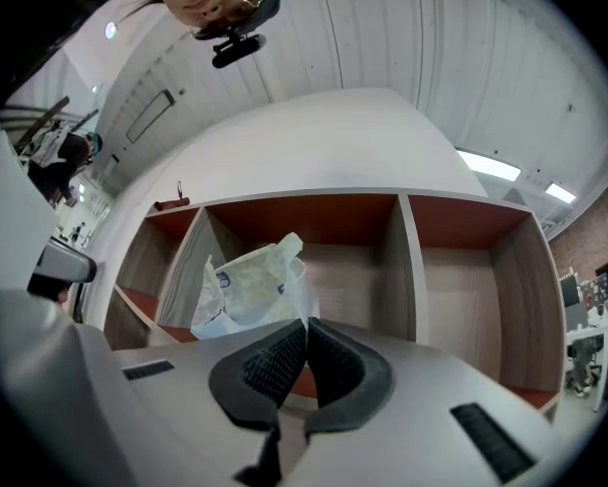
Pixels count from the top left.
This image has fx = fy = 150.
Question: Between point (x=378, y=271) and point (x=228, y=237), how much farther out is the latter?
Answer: Around 2.0 inches deeper.

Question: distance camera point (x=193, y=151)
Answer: The depth is 37.7 inches.

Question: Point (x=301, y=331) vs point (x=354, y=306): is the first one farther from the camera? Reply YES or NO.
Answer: NO

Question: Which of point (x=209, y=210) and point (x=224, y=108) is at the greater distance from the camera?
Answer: Point (x=224, y=108).

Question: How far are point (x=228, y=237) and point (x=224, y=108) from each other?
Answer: I'd say 72.0 inches.

